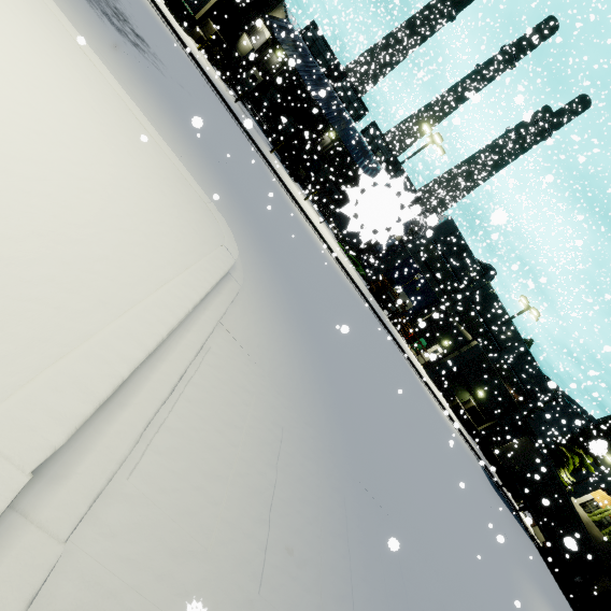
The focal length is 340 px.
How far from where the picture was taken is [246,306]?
18.7 feet

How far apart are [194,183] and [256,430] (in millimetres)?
4370

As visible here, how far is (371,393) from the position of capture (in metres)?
9.73

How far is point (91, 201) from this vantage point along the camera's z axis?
3.26 m

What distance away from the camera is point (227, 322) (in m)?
4.79

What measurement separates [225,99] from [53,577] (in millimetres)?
21931

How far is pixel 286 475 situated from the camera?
392 centimetres

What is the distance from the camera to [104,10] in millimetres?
8939

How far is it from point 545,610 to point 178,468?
60.7ft

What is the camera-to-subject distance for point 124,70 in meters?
7.37

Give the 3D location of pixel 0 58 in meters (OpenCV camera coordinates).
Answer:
(-2.95, -2.39, 3.31)

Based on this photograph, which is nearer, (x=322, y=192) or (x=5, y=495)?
(x=5, y=495)

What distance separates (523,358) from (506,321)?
13.5 m

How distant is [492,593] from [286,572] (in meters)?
8.51

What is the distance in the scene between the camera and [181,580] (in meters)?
2.26

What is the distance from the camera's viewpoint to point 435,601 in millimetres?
5375

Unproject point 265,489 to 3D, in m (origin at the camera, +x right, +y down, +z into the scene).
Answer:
(-0.40, 1.83, 3.46)

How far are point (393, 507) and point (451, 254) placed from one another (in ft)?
106

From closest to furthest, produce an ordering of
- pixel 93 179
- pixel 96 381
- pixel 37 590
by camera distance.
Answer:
pixel 37 590 → pixel 96 381 → pixel 93 179

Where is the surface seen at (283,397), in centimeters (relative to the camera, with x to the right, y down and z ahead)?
(-31, 131, 494)

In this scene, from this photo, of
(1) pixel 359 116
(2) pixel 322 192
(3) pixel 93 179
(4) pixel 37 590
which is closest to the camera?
(4) pixel 37 590

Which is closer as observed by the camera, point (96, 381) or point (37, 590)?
point (37, 590)

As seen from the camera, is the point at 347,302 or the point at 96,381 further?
the point at 347,302
